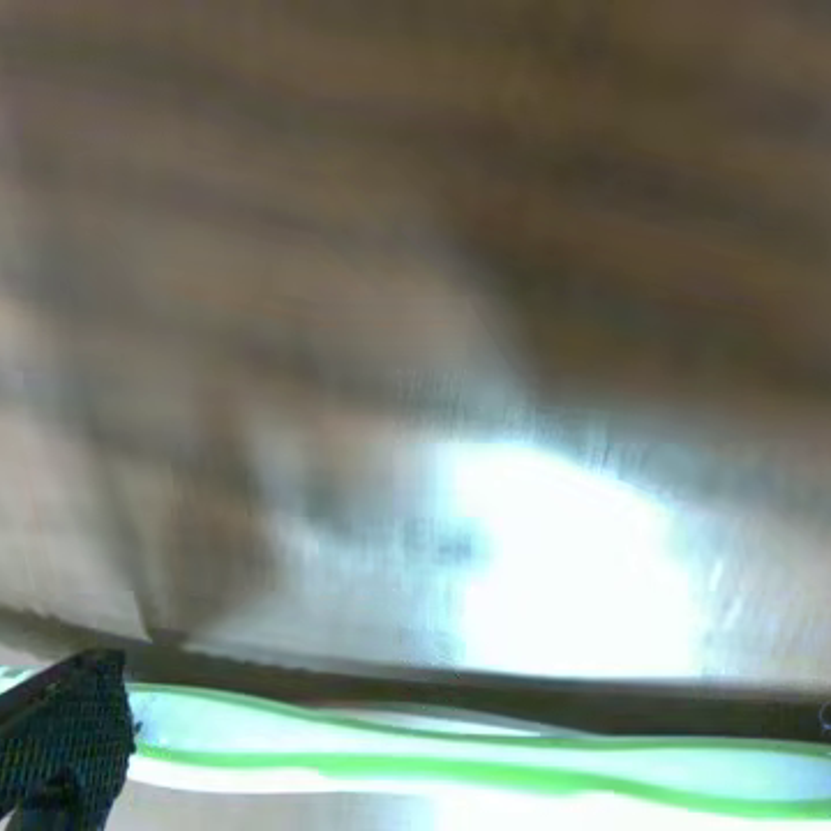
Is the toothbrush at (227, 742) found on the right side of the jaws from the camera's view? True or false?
false
